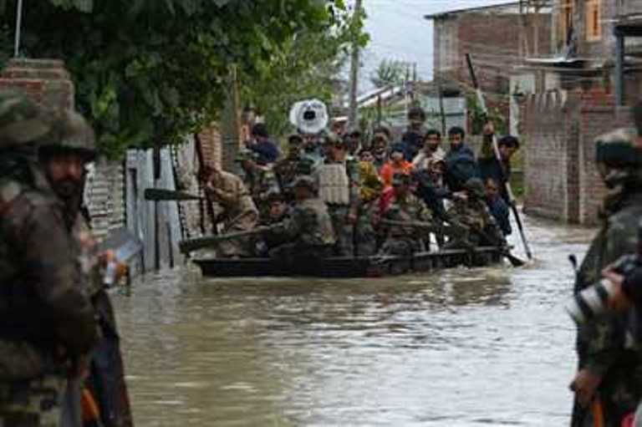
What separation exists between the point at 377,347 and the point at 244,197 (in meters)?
8.60

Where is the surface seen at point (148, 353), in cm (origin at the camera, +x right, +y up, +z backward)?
(-126, -102, -1509)

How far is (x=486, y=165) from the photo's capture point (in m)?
26.2

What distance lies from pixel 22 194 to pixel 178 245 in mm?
17503

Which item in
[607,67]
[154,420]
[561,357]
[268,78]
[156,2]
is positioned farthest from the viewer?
[607,67]

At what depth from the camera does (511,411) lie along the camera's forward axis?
11.9m

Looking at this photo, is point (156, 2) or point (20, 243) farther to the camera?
point (156, 2)

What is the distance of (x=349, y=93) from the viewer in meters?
64.7

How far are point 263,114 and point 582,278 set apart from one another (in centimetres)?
3997

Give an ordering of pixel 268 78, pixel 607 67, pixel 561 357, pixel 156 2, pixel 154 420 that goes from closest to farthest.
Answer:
pixel 154 420
pixel 561 357
pixel 156 2
pixel 268 78
pixel 607 67

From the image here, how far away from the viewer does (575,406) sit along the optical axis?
8.08 meters

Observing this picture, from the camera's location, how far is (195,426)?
11.5 meters

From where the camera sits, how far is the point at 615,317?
761 centimetres

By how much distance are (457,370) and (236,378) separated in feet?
4.94

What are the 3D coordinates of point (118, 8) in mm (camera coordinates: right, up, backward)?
(-1740, 1757, -17766)

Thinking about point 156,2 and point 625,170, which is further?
point 156,2

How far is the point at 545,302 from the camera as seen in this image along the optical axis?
771 inches

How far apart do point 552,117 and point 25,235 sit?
34738 mm

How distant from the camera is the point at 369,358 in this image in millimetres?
14594

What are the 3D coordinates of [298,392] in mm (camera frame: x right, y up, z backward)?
(-143, -1110, -12844)

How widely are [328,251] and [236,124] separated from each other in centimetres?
1293

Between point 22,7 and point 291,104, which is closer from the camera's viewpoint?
point 22,7

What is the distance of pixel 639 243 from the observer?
7.41 metres
